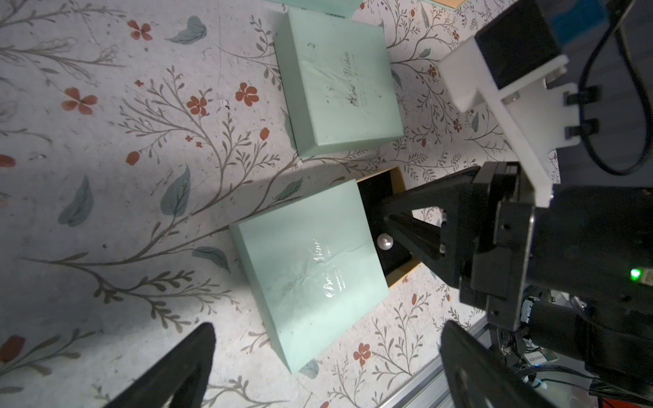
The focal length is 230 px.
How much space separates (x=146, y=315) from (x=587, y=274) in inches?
8.98

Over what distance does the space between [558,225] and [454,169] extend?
0.213m

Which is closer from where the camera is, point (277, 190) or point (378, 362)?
point (277, 190)

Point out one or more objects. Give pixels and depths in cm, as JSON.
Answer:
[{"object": "mint jewelry box", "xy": [311, 268], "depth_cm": 15.0}]

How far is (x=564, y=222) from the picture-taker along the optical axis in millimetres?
107

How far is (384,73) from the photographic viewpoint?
200 mm

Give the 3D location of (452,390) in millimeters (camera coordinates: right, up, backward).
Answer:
(47, -66, -86)

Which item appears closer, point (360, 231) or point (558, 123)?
point (558, 123)

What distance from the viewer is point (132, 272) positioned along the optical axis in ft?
0.438

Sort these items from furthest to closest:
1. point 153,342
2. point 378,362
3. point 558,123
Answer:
point 378,362 → point 153,342 → point 558,123

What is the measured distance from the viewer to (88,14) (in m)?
0.132

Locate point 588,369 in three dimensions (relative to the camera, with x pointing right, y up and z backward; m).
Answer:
(0.331, -0.195, -0.287)

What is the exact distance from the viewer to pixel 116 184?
0.435 feet

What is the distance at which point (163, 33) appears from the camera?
149 millimetres

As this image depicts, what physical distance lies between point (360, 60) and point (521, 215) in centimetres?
15.6

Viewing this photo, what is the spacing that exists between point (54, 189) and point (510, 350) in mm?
495

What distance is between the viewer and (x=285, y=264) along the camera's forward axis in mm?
141

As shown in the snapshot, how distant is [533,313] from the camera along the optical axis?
1.118ft
